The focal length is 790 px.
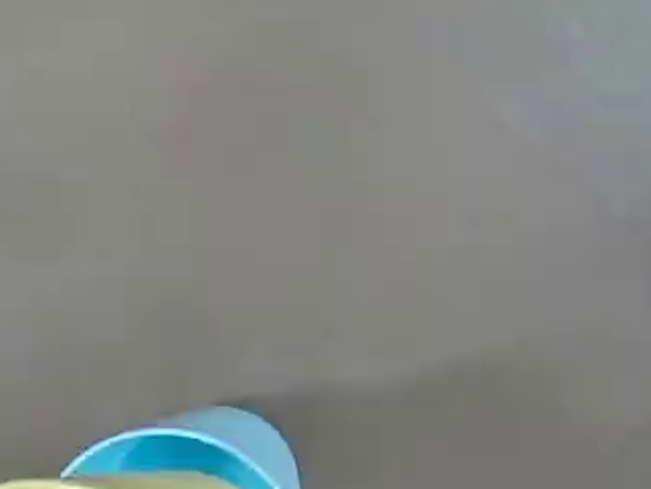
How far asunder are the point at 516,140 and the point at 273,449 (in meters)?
0.139

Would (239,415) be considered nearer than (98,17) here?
Yes

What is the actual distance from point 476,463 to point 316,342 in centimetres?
7.5

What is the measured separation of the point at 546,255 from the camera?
0.936ft

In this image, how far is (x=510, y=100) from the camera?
0.287 metres

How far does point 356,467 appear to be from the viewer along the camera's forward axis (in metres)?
0.289

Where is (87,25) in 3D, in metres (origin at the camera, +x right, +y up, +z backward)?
(-0.087, 0.080, -0.299)

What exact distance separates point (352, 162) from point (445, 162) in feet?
0.110

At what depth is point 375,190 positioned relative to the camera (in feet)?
0.952

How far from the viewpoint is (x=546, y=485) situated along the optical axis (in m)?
0.284

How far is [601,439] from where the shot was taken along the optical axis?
0.283 meters

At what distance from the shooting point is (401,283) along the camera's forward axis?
0.289 meters

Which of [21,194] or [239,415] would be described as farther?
[21,194]

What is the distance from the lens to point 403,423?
288 mm

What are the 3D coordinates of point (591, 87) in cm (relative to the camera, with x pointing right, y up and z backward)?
(9.4, 5.4, -28.5)

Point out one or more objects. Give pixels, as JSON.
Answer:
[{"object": "blue cup", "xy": [217, 459]}]

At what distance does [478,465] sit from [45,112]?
209 mm
